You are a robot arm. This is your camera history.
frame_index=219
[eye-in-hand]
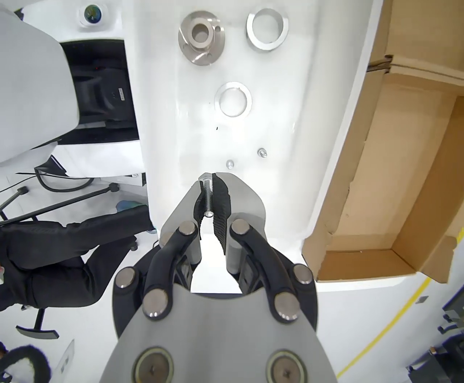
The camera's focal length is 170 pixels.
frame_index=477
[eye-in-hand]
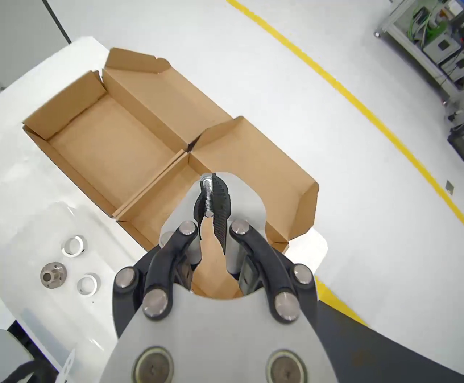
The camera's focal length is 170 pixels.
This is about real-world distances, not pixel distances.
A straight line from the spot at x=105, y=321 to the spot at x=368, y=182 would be 182 centimeters long.
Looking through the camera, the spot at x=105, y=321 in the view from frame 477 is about 37 centimeters away.
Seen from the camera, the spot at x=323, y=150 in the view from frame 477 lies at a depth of 137 centimeters.
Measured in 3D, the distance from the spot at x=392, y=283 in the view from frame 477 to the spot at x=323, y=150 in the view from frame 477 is 118 centimeters.
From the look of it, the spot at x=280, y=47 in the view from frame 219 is 20 centimeters from the camera.
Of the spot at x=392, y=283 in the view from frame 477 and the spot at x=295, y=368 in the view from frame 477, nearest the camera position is the spot at x=295, y=368 in the view from frame 477.
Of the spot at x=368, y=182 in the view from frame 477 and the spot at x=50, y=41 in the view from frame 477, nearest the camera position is the spot at x=50, y=41 in the view from frame 477.
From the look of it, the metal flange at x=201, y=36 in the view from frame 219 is 19 centimeters from the camera.
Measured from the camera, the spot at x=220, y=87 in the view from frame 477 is 138 centimeters away.
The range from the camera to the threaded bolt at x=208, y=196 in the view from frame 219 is 12 centimeters.
